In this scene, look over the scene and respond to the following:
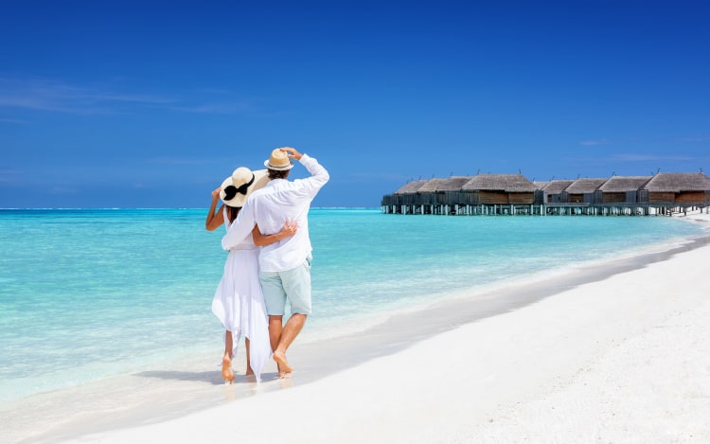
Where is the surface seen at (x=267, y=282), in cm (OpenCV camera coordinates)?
(-57, 39, 405)

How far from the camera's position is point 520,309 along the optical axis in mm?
7125

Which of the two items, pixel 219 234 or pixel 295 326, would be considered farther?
pixel 219 234

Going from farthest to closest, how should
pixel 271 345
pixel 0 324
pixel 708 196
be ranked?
pixel 708 196, pixel 0 324, pixel 271 345

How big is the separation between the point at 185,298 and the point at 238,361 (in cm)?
485

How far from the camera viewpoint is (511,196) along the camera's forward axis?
2313 inches

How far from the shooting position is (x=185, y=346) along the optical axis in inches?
240

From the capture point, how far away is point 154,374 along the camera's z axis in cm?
496

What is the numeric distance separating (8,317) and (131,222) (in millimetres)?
61449

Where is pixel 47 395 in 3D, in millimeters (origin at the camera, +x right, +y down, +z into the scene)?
(-2204, 1243, 4484)

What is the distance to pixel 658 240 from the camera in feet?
71.4

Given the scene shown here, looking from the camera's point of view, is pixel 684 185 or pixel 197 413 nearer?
pixel 197 413

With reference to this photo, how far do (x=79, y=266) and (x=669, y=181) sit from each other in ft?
174

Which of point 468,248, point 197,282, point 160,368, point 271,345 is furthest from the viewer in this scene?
point 468,248

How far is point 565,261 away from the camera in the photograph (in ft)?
48.2

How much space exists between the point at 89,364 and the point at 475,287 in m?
6.50

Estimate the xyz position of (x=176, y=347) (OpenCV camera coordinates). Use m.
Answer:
(-1.73, 1.22, 6.07)

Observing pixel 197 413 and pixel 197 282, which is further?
pixel 197 282

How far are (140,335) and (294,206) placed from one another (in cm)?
374

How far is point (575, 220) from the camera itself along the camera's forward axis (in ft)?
167

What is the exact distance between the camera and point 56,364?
552cm

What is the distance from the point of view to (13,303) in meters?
9.78

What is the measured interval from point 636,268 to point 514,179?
4842 centimetres
